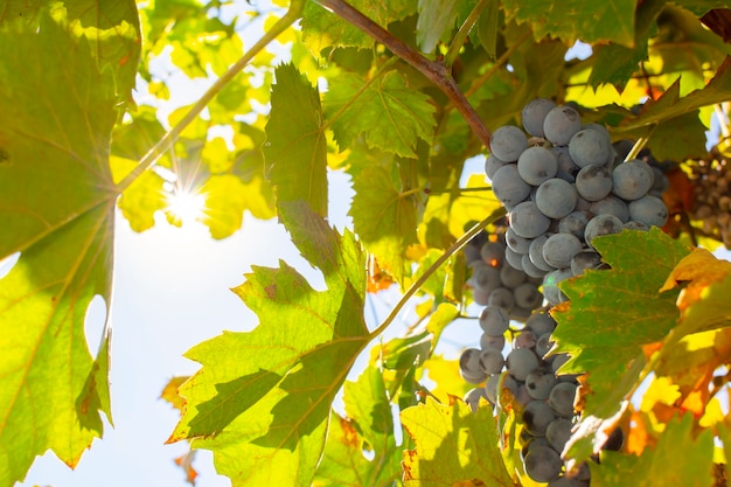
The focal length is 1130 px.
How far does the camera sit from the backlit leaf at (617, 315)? It's 40.1 centimetres away.
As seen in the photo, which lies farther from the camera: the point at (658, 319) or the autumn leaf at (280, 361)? The autumn leaf at (280, 361) sits farther back.
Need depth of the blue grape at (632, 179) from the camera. 43.9 centimetres, roughly.
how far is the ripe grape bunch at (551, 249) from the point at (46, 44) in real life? 21.5 centimetres or so.
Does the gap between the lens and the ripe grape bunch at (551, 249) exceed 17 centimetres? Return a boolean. True
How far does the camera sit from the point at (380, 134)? That's 53.1 centimetres.
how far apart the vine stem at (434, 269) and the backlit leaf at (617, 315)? I get 13.5 centimetres.
